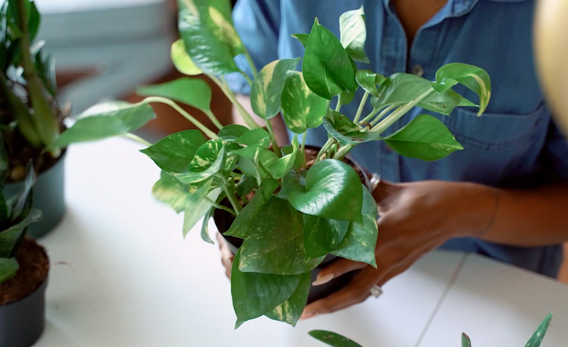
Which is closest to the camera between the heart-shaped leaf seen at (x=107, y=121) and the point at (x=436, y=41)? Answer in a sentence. It's the heart-shaped leaf seen at (x=107, y=121).
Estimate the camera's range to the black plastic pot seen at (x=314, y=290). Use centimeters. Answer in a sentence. It's 68.4cm away.
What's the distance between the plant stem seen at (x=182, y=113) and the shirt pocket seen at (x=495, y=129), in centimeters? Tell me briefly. About 37.0cm, straight-line.
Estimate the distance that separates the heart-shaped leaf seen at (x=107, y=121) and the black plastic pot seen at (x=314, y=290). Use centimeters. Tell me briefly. 24.6cm or so.
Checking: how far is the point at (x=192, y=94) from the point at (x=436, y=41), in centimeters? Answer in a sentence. I get 29.1cm.
